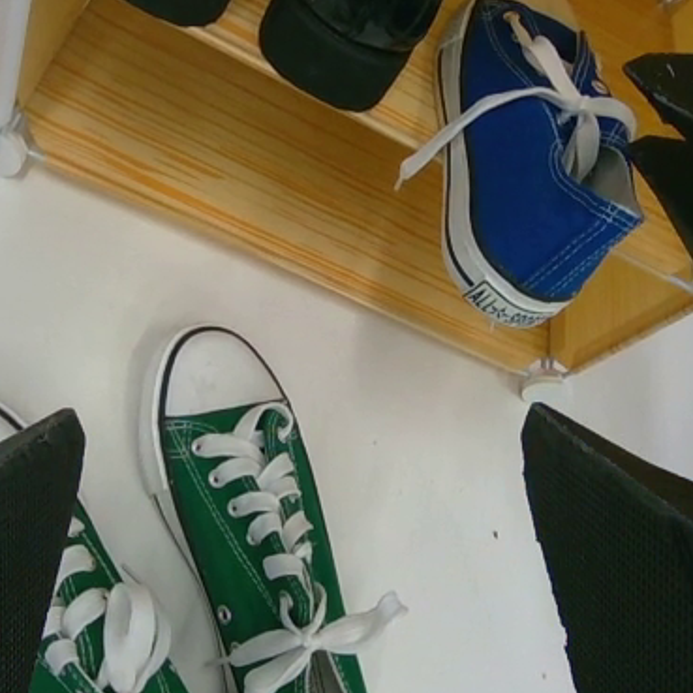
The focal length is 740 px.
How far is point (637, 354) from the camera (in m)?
0.62
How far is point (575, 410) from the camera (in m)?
0.56
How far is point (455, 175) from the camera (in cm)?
35.7
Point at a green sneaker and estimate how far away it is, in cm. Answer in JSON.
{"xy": [230, 477], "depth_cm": 36.6}
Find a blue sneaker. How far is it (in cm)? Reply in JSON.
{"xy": [539, 175], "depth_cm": 31.9}
